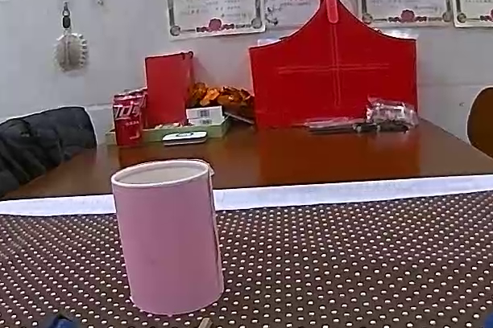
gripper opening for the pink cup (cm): 7.7
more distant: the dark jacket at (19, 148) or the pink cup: dark jacket
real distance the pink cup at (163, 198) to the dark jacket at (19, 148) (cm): 75.6
